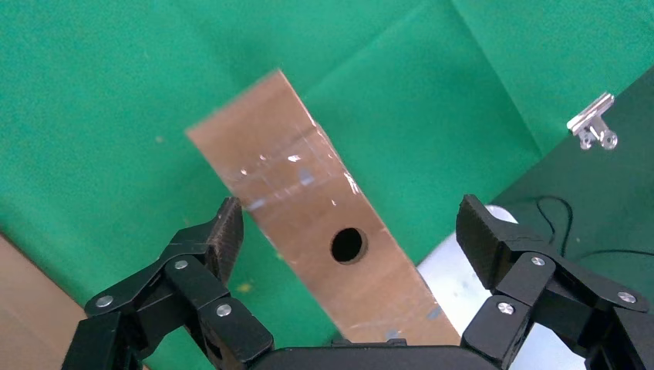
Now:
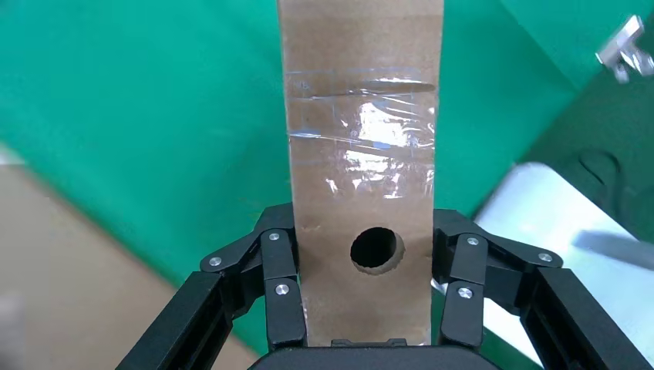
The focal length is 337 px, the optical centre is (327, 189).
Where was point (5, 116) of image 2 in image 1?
out of view
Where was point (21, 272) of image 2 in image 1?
out of view
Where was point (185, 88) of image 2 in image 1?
[95, 69]
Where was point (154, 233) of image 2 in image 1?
[46, 237]
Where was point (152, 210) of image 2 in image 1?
[44, 211]
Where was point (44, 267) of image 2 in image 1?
out of view
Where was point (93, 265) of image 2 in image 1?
out of view
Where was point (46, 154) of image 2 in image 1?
out of view
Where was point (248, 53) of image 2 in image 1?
[179, 37]
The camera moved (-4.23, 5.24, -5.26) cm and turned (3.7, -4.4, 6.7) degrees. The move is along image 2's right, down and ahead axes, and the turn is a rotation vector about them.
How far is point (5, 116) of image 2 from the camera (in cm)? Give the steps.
Same point in image 1: out of view, so can't triangulate
Estimated depth ~ 37.4 cm
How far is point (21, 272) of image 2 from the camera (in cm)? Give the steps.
Same point in image 1: out of view, so can't triangulate
Estimated depth ~ 39.7 cm
